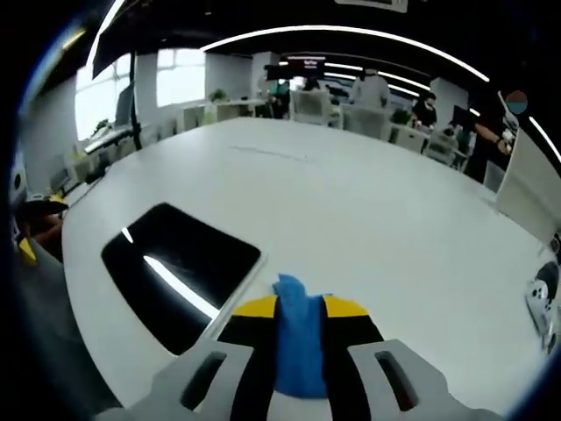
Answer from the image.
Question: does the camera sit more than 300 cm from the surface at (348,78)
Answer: yes

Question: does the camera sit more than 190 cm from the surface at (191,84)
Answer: yes

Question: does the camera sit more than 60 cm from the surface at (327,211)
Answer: no

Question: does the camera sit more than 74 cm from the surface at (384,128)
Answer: yes

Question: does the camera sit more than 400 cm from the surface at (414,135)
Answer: no

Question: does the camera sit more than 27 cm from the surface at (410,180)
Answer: yes

